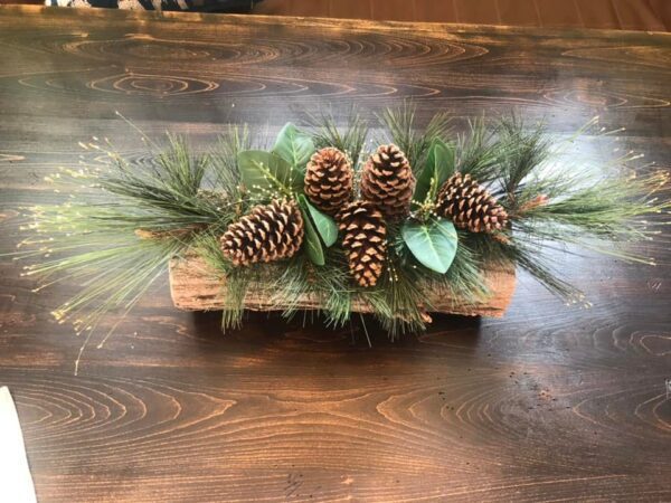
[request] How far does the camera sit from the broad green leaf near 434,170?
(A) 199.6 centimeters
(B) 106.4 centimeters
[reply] (B)
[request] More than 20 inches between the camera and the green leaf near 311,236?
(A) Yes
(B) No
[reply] (A)
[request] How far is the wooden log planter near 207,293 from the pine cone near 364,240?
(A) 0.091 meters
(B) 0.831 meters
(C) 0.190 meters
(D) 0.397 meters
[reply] (C)
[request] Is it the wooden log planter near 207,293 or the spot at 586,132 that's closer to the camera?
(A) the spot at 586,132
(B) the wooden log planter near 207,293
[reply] (B)
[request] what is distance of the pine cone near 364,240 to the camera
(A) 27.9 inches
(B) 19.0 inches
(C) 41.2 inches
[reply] (C)
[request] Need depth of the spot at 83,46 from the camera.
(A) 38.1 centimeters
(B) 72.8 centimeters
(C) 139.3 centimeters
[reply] (C)
